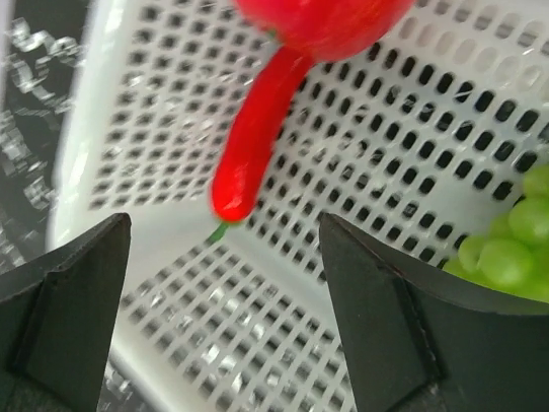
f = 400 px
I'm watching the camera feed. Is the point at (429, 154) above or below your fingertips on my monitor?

In the 2D image, the point at (429, 154) is above the fingertips.

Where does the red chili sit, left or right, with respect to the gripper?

The answer is right.

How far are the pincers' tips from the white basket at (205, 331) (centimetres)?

That's about 10.3 cm.

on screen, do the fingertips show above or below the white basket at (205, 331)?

The fingertips appear above the white basket at (205, 331) in the picture.

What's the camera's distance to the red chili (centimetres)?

Roughly 22.3 cm.

